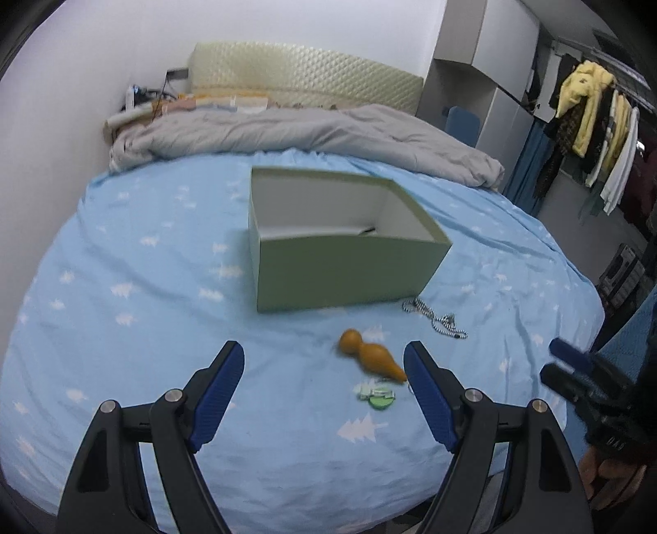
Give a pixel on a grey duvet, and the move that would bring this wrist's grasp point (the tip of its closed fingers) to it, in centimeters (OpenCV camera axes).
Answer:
[312,132], offset (-3.2, -49.1, 58.3)

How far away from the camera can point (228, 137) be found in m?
0.62

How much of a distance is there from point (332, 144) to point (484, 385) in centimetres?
76.6

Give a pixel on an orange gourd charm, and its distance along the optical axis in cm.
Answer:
[368,356], 25.6 cm

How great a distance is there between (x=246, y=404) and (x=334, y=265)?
6.65 inches

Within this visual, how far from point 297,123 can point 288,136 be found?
76mm

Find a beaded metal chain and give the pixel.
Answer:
(435, 318)

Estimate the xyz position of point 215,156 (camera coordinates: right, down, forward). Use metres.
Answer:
(-0.305, -0.339, 0.620)

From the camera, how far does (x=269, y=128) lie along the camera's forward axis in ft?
2.21

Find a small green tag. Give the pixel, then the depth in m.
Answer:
(380,397), 0.233 m

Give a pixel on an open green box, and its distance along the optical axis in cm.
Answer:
(345,271), 28.2 cm

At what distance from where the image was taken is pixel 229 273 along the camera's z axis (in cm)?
33.0

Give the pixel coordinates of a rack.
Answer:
[624,67]

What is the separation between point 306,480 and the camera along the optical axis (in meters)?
0.17

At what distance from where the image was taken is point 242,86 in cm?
129.8

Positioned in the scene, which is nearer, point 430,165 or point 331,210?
point 331,210

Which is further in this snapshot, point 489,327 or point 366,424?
point 489,327

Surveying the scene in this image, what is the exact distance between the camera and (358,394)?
0.24m

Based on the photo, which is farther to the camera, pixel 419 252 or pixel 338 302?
pixel 338 302

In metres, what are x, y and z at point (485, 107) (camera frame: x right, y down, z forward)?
(1.300, -1.351, 1.375)

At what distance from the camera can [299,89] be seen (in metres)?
1.42

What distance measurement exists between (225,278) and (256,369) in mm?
137

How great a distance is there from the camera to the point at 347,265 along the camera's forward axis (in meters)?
0.28
